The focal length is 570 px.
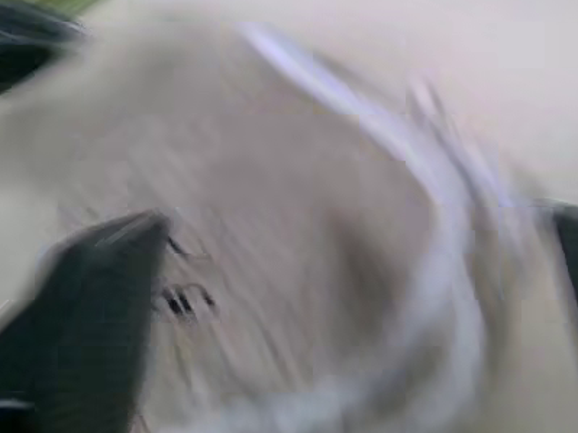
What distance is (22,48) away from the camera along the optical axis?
0.178 metres

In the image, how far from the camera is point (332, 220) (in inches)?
7.09

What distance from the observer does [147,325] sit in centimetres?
9.5

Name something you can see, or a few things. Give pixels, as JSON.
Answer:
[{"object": "towel", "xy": [286, 199]}]

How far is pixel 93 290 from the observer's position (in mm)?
73

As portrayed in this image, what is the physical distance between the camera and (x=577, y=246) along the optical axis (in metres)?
0.091

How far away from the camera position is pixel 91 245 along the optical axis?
0.079 meters

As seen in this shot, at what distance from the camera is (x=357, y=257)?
169 mm

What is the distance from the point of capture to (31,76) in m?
0.183
